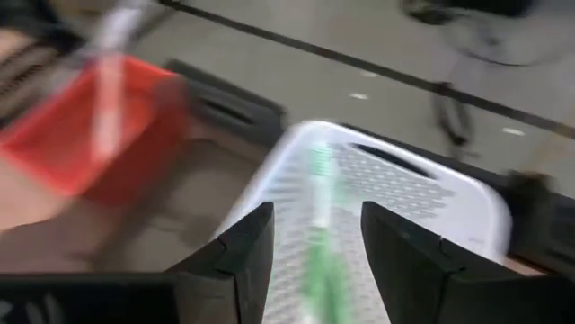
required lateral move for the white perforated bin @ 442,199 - right
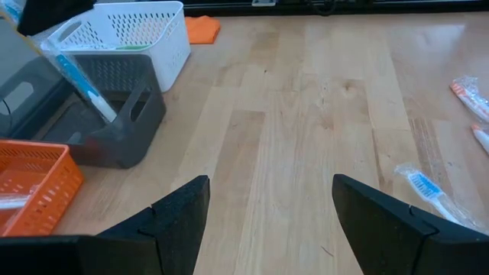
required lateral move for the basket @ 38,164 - left
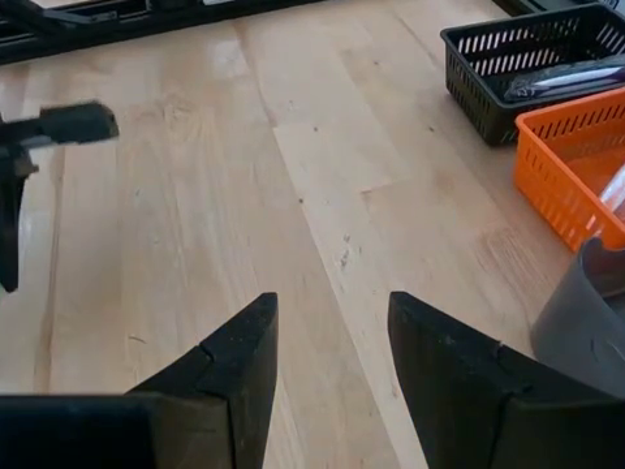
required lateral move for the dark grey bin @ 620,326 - right
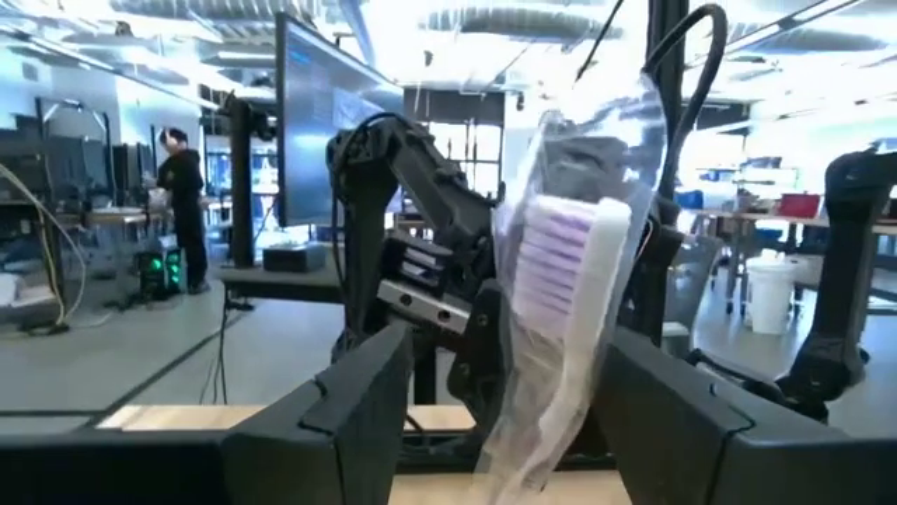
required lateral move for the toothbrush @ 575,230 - right
